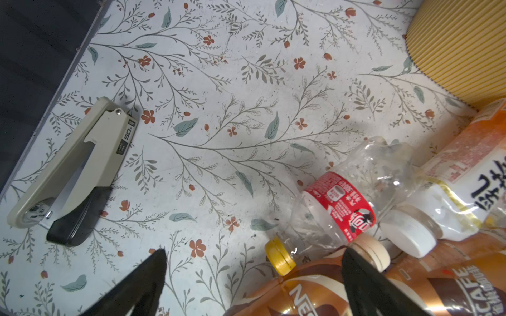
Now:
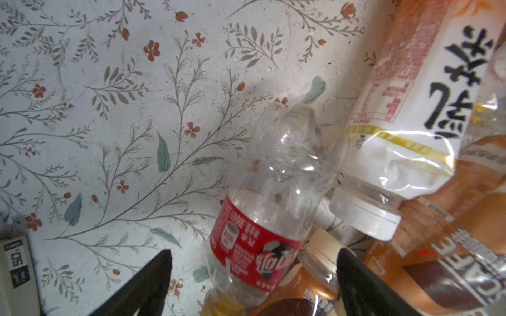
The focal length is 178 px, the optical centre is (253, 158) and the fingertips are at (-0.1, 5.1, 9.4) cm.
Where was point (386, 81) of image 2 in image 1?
[453, 161]
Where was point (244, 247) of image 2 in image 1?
[346, 204]
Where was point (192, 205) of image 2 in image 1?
[276, 171]
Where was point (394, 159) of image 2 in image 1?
[444, 206]
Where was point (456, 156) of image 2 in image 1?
[482, 221]
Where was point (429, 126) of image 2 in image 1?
[473, 196]
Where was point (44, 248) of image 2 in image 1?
[145, 139]
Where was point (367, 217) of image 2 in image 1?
[416, 232]
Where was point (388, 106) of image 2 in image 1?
[452, 174]
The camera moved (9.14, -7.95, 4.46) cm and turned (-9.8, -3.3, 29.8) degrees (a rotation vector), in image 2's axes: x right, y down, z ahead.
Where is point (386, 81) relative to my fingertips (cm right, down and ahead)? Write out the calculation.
In image 1: (453, 161)
Lens distortion: small
Without the rotation = (453, 161) rotated by (9.8, 3.3, -29.8) degrees = (455, 13)
Shift in x = 455 - 386 = 69 px
Pixels from centre = 455 - 253 = 202 px
Depth = (focal length × move right - pixels from centre × move ahead) / shift = (178 × 9.14 - 202 × 4.46) / 69 = (1626.92 - 900.92) / 69 = 726 / 69 = 10.5 cm
Right of the camera ≈ 7.9 cm
Down from the camera ≈ -4.3 cm
Offset = (right, down, depth) - fingertips = (7.9, -4.3, 10.5) - (-0.1, 5.1, 9.4) = (8.0, -9.4, 1.1) cm
Between the fingers? no
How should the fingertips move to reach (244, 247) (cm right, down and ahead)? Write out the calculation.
In image 1: (346, 204)
Lens distortion: small
Without the rotation = (346, 204) rotated by (9.8, 3.3, -29.8) degrees = (362, 119)
Shift in y = 119 - 247 = -128 px
Pixels from centre = 119 - 158 = -39 px
Depth = (focal length × move down - pixels from centre × move ahead) / shift = (178 × (-7.95) - (-39) × 4.46) / (-128) = (-1415.1 - (-173.94)) / (-128) = -1241.16 / (-128) = 9.7 cm
Right of the camera ≈ -0.5 cm
Down from the camera ≈ 4.6 cm
Offset = (right, down, depth) - fingertips = (-0.5, 4.6, 9.7) - (-0.1, 5.1, 9.4) = (-0.4, -0.5, 0.3) cm
Between the fingers? maybe
